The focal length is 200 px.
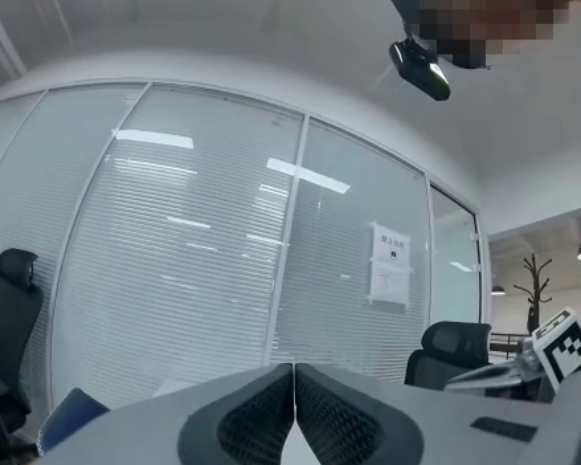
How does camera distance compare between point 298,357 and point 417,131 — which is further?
point 417,131

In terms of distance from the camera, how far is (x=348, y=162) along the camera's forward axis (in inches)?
49.27

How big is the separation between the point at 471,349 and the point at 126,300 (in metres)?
1.433

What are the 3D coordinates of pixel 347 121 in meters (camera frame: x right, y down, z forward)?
(0.402, -0.818, 1.371)

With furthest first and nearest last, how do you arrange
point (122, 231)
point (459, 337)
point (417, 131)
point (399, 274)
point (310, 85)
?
1. point (417, 131)
2. point (310, 85)
3. point (399, 274)
4. point (122, 231)
5. point (459, 337)

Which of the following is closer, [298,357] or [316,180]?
[298,357]

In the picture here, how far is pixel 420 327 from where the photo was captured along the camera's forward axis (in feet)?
3.464

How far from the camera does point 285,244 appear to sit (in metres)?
0.958

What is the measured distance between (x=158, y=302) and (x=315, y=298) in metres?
0.715

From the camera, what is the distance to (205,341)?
728 millimetres

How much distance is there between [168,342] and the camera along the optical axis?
68.3cm

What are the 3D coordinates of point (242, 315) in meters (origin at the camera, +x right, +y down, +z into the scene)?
(-0.211, 0.358, 0.806)

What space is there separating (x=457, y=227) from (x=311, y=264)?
1.531m

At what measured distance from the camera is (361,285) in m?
1.016

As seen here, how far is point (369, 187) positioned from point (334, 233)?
44.5 cm

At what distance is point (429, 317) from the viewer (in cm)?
110.4

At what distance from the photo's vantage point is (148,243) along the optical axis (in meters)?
0.785

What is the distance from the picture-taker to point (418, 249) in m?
1.225

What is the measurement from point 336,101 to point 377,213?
3.055 feet

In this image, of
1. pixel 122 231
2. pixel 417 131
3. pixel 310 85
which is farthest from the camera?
pixel 417 131

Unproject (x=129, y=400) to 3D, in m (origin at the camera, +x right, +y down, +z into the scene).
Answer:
(-0.719, 0.691, 0.537)

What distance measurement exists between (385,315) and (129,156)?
163.5cm

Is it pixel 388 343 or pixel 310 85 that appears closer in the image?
pixel 388 343
